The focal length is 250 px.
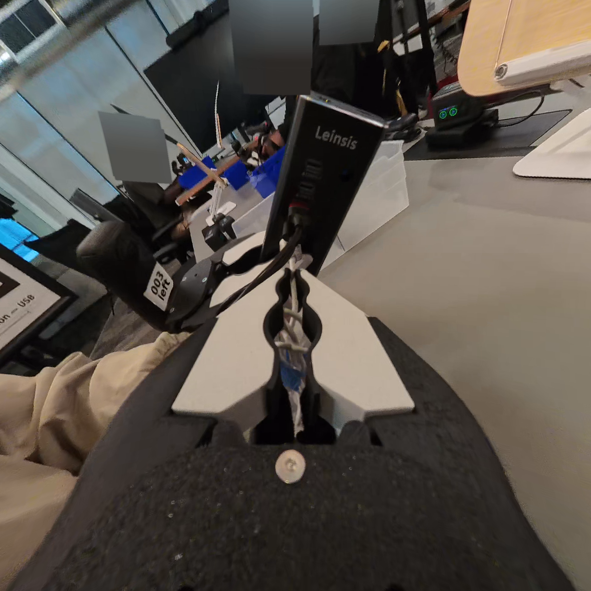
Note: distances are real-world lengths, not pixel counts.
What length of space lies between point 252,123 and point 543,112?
12.307ft

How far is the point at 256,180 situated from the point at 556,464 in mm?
971

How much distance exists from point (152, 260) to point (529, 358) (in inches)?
12.85

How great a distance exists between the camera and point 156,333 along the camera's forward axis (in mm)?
2413

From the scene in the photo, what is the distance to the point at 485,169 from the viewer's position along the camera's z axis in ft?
1.248

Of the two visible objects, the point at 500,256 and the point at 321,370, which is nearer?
the point at 321,370

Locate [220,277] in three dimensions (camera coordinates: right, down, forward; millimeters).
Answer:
(-73, -18, 241)

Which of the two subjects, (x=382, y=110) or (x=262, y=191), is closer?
(x=262, y=191)

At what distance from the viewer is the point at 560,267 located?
8.92 inches

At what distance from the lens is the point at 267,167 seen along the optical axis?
0.994 meters

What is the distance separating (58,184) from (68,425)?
5500mm

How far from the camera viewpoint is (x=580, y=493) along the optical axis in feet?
0.456

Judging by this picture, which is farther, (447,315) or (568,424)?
(447,315)

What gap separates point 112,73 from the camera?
369.4 centimetres

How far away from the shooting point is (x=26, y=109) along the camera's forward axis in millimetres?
3563

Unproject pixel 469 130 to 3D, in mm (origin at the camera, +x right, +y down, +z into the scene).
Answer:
(309, -292, 440)

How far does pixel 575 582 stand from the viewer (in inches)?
4.82

